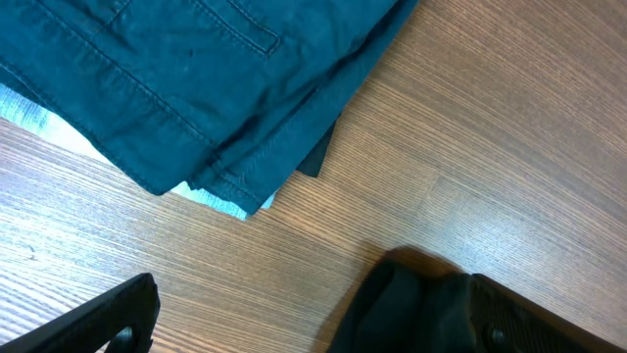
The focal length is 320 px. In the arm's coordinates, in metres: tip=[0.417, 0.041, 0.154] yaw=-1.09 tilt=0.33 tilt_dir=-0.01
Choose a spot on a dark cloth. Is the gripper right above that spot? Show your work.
Dark cloth: pixel (203, 87)
Going straight down, the gripper lands at: (279, 186)
Error right in the picture: about -0.043 m
Error up in the picture: about 0.066 m
Picture right, in the arm's axes = (cos(yaw), sin(yaw)) = (cos(-1.09), sin(-1.09)) = (0.462, -0.887)
Picture up, in the arm's axes = (-sin(yaw), cos(yaw)) = (0.887, 0.462)
Move = error right * picture right + error up * picture up = -0.043 * (0.462, -0.887) + 0.066 * (0.887, 0.462) = (0.039, 0.069) m
New position = tip + move = (0.417, 0.041) + (0.039, 0.069) = (0.456, 0.110) m
Distance to move = sqrt(0.039^2 + 0.069^2) = 0.079 m
Lined up (within 0.02 m)? 0.079 >= 0.02, so no
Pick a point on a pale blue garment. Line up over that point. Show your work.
Pale blue garment: pixel (37, 121)
Going straight down, the gripper lands at: (279, 186)
Error right in the picture: about -0.157 m
Error up in the picture: about 0.049 m
Picture right, in the arm's axes = (cos(yaw), sin(yaw)) = (cos(-1.09), sin(-1.09)) = (0.462, -0.887)
Picture up, in the arm's axes = (-sin(yaw), cos(yaw)) = (0.887, 0.462)
Move = error right * picture right + error up * picture up = -0.157 * (0.462, -0.887) + 0.049 * (0.887, 0.462) = (-0.029, 0.162) m
New position = tip + move = (0.417, 0.041) + (-0.029, 0.162) = (0.388, 0.203) m
Distance to move = sqrt((-0.029)^2 + 0.162^2) = 0.165 m
Lined up before moving (within 0.02 m)? 0.165 >= 0.02, so no
